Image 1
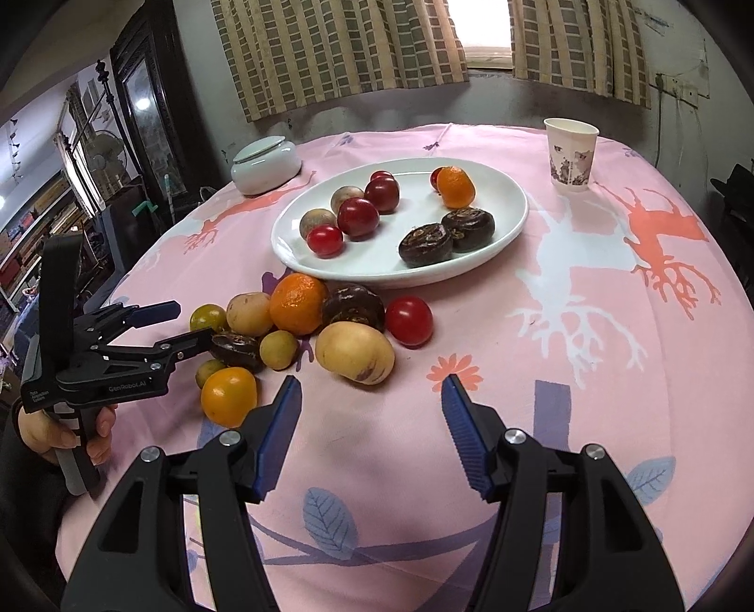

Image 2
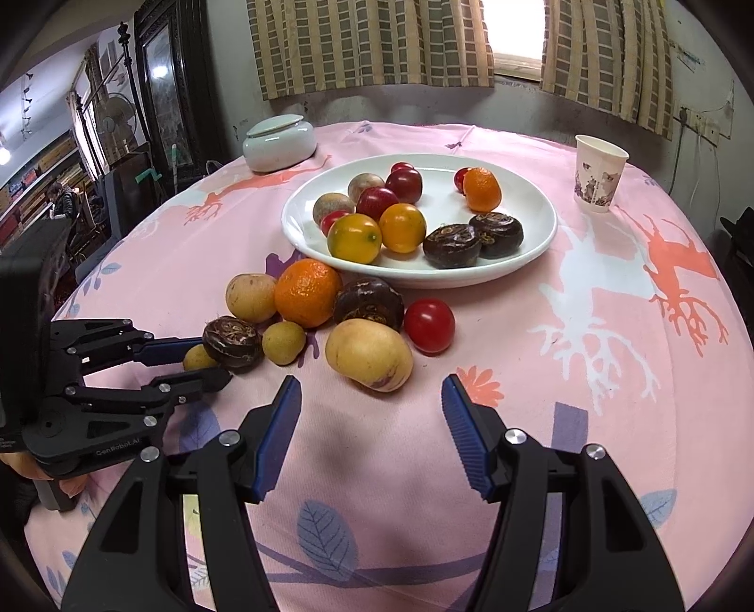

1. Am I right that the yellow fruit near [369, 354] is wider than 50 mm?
no
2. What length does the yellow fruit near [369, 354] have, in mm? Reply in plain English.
Around 45 mm, longest side.
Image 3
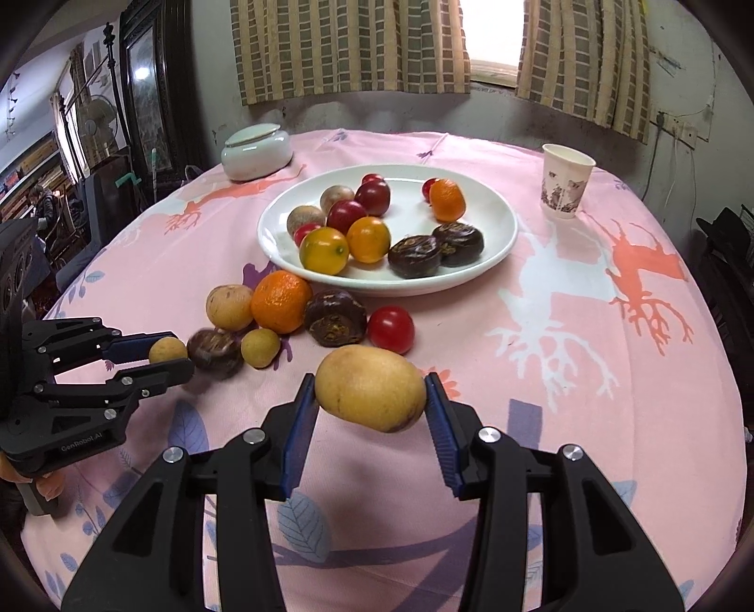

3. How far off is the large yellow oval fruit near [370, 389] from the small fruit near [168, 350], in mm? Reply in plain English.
Just about 142 mm.
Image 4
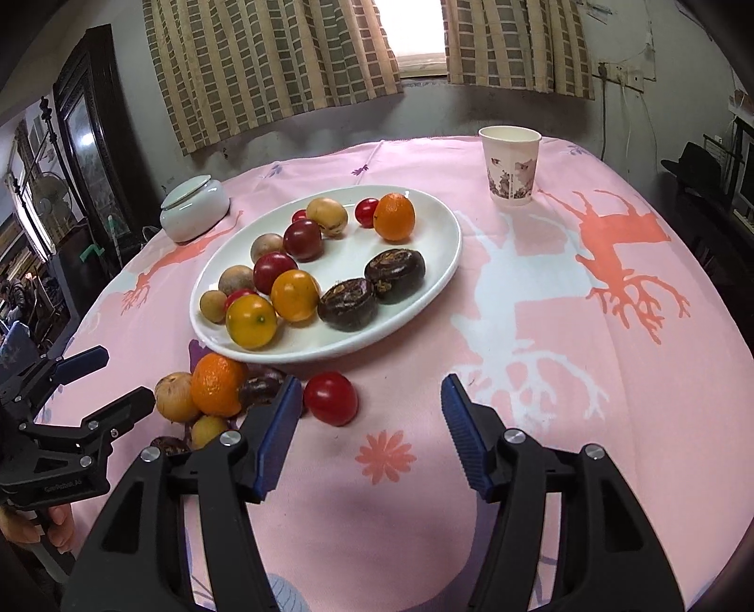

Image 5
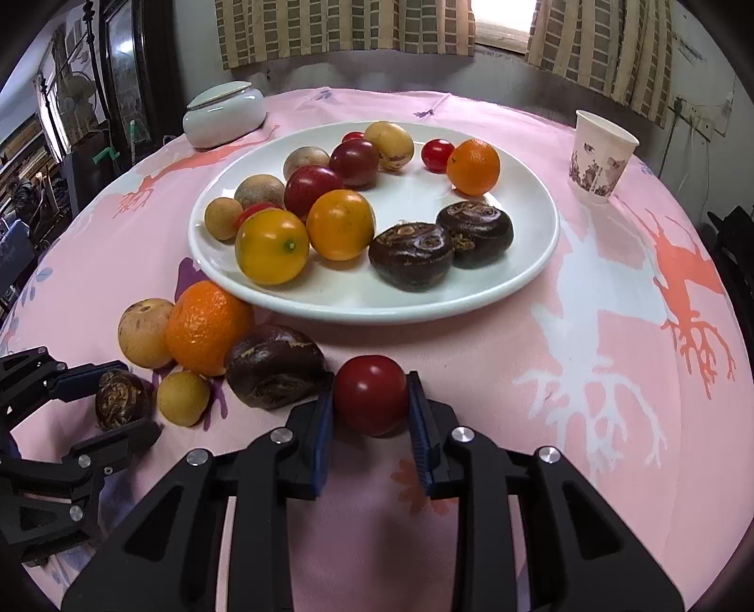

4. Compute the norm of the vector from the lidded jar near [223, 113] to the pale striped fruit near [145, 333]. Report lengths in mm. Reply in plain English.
The distance is about 362 mm.
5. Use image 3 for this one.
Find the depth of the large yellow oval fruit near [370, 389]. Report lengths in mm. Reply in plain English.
Close to 98 mm.
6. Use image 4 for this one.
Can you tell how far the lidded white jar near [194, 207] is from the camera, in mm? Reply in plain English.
I'd say 397 mm.
